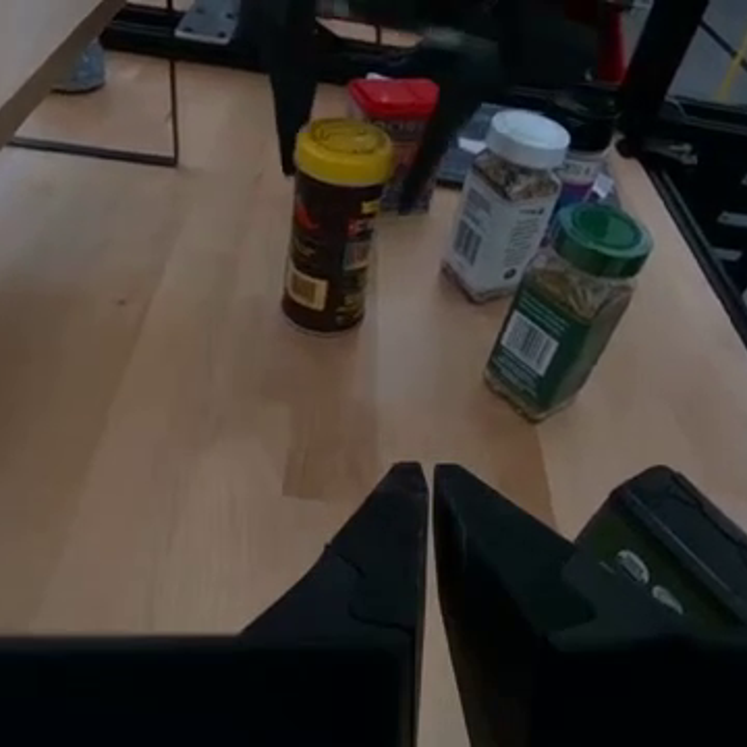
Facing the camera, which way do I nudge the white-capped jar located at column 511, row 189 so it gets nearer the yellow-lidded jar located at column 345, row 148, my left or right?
Right

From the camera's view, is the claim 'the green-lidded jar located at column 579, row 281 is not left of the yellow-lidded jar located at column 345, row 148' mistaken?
No

